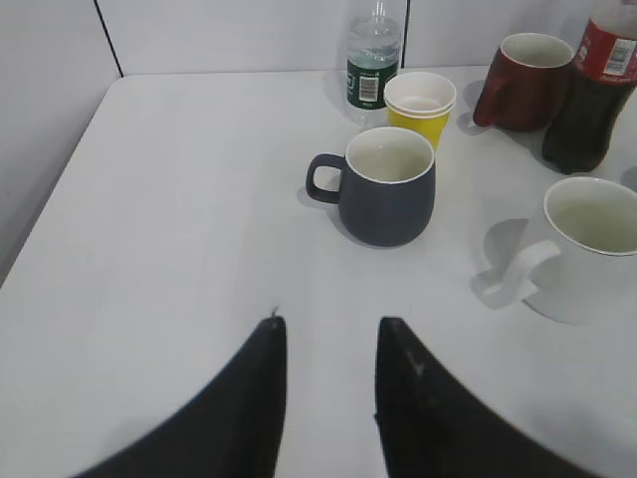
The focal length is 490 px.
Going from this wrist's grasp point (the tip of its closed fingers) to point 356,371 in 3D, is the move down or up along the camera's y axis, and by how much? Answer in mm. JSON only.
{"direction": "down", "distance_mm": 78}

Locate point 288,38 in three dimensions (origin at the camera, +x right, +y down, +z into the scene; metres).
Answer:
(-0.041, -0.245, 0.654)

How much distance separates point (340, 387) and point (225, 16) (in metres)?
0.491

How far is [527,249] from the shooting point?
36.5cm

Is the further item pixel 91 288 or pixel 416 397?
pixel 91 288

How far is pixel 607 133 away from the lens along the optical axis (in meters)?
0.490

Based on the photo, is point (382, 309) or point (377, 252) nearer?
point (382, 309)

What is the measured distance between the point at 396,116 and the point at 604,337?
26.2 centimetres

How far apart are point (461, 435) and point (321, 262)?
14.86 inches

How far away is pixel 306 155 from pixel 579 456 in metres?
0.376

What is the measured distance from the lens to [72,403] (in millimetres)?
362

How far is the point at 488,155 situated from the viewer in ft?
1.791

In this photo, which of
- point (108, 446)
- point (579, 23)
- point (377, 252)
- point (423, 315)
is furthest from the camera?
point (579, 23)

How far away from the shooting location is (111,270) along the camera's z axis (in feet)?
1.467

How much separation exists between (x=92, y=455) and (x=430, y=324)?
0.264 metres

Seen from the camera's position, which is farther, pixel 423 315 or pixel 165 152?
pixel 165 152

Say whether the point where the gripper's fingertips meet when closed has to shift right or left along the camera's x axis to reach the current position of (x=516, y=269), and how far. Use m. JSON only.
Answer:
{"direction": "right", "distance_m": 0.147}

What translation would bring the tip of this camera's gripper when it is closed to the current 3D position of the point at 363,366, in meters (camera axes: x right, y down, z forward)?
(0.032, 0.075, 0.255)

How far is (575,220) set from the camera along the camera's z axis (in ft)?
1.299

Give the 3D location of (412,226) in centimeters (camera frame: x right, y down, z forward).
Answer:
(8.2, 0.4, 42.8)

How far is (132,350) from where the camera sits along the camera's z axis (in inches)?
15.39

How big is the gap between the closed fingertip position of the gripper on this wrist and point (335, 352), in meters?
0.274

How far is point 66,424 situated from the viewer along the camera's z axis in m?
0.351

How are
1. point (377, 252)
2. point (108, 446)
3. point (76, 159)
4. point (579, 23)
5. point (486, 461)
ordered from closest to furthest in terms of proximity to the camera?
1. point (486, 461)
2. point (108, 446)
3. point (377, 252)
4. point (76, 159)
5. point (579, 23)

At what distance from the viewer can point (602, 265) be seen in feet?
1.118

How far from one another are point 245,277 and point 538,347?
24.8 centimetres

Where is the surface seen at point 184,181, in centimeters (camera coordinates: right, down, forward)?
(-14.5, -4.4, 53.1)
